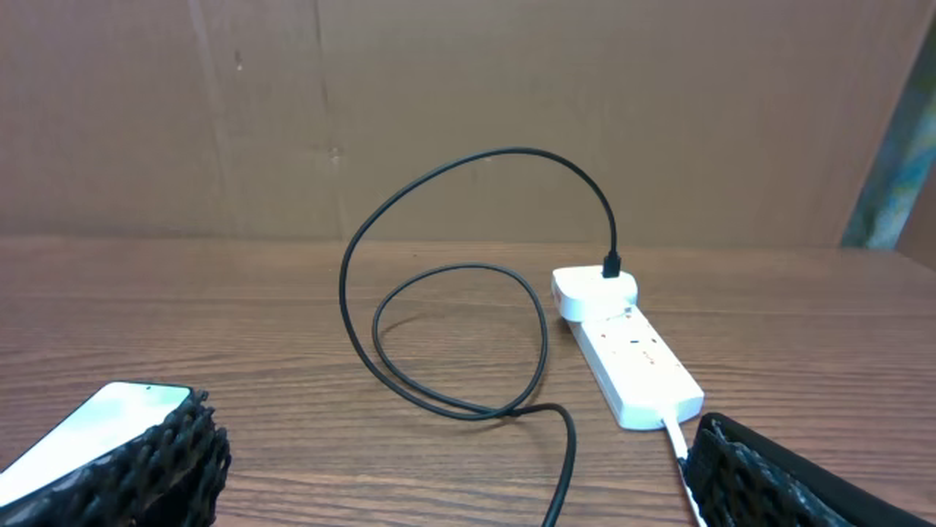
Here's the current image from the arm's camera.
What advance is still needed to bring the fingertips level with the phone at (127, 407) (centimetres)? Along where the gripper points, the separation between its tips and the phone at (127, 407) is 19.5 centimetres.
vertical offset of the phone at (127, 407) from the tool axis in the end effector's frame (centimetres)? In the gripper frame, the vertical correction needed to align with the phone at (127, 407) is 16.9 centimetres down.
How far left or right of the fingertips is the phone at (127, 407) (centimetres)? The lateral offset of the phone at (127, 407) from the gripper fingertips is 24.7 centimetres left.
